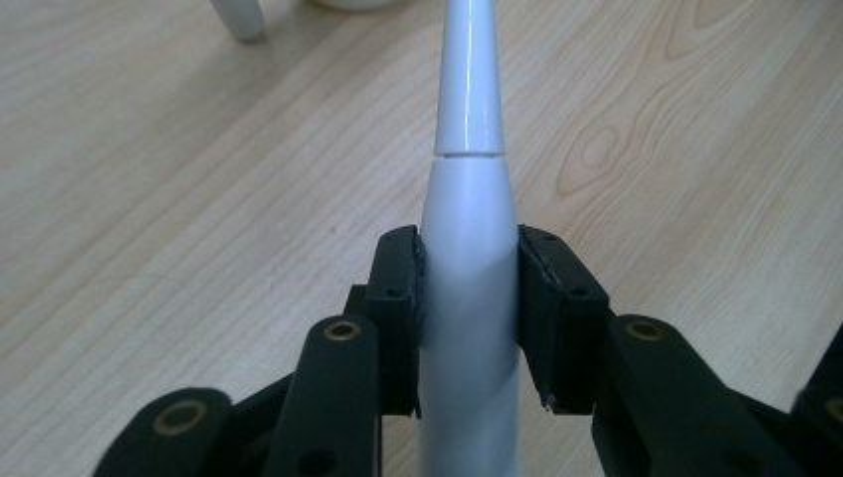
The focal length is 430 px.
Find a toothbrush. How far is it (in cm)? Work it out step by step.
Pixel: (470, 225)
Endpoints: (422, 238), (515, 238)
Size in the image = 515 − 422 = 93 px
Actual size ≈ 2.1 cm
Depth = focal length × actual size / size in the image = 430 × 2.1 / 93 = 9.7 cm
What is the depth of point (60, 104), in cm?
18.6
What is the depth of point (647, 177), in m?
0.200
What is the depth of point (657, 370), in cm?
6.2
